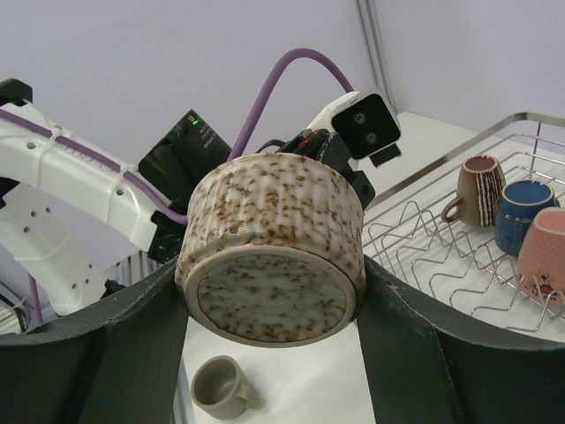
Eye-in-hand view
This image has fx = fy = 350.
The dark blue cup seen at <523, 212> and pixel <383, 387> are 37.4 centimetres apart.
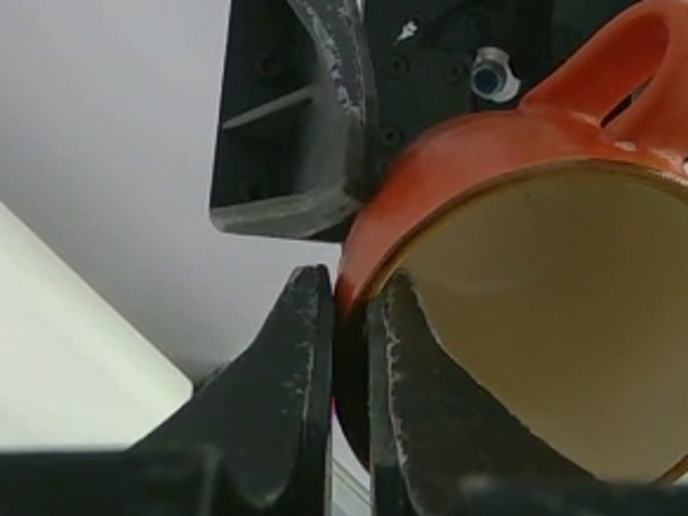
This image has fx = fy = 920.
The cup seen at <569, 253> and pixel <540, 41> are 11.4 centimetres apart.
